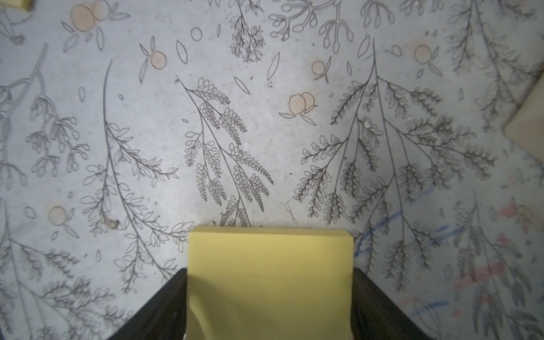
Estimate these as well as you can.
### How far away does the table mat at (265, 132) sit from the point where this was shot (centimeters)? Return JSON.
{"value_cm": 9.8}

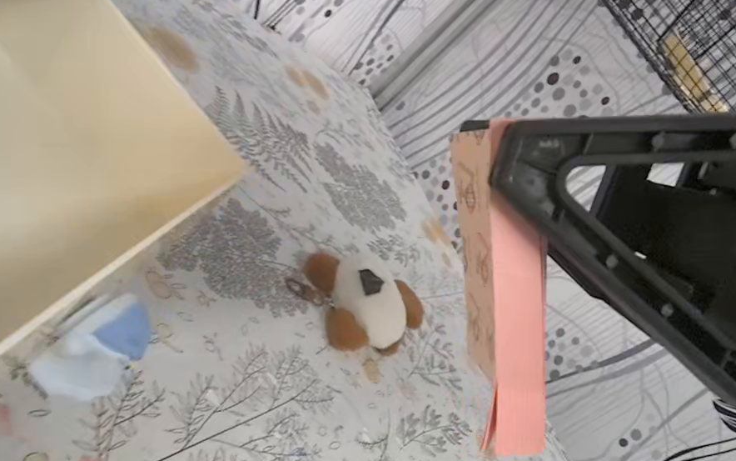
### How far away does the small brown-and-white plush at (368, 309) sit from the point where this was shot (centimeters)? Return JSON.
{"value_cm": 40.6}

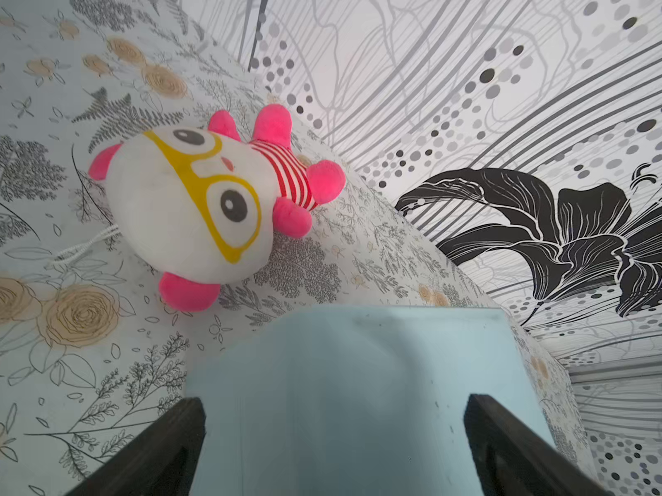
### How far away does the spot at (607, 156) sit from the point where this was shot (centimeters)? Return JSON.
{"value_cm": 37.9}

